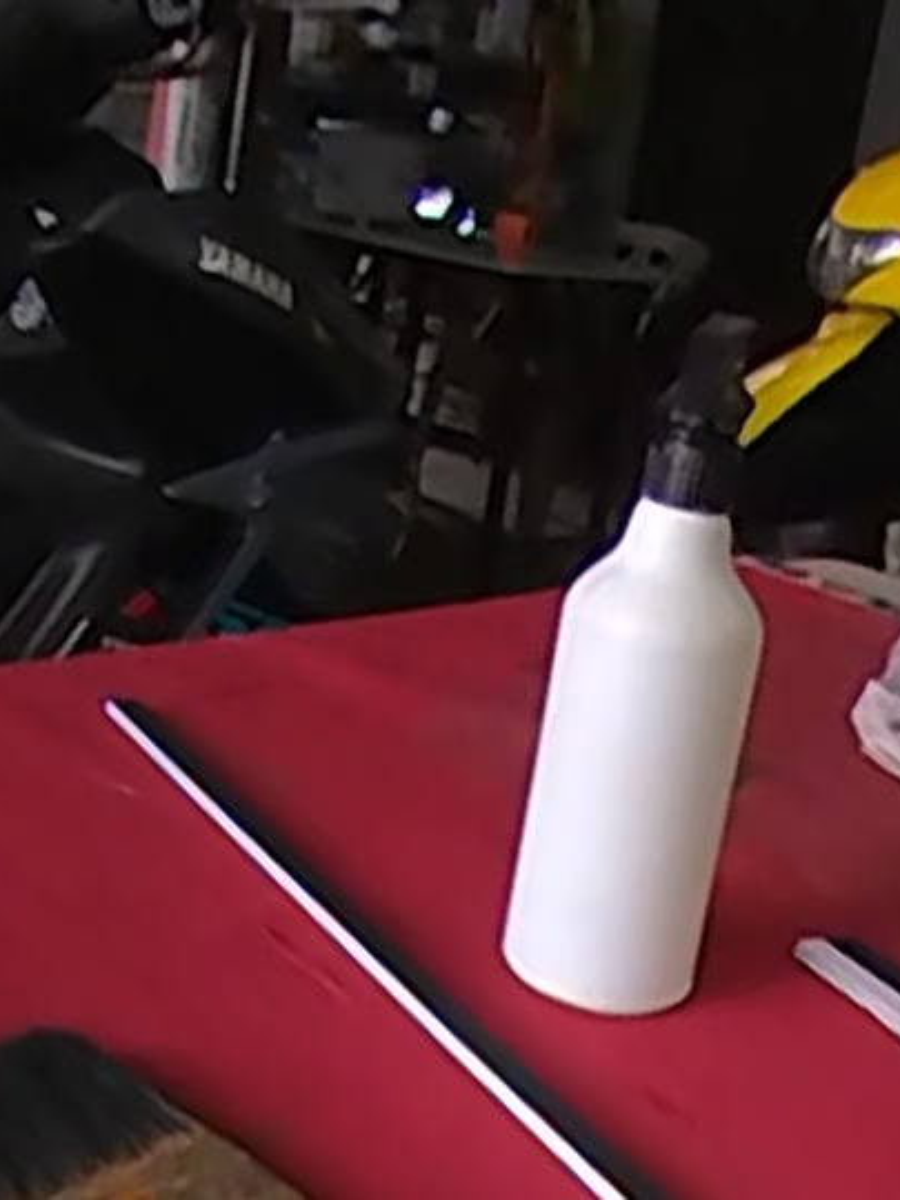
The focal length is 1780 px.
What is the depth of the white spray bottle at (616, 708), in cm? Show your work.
Edge pixels: (727, 315), (585, 1014)
Actual size ≈ 24.3 cm
Size in the image = sqrt((727 - 585)^2 + (1014 - 315)^2) = 713 px
Depth = focal length * actual size / size in the image = 1780 * 24.3 / 713 = 60.7 cm
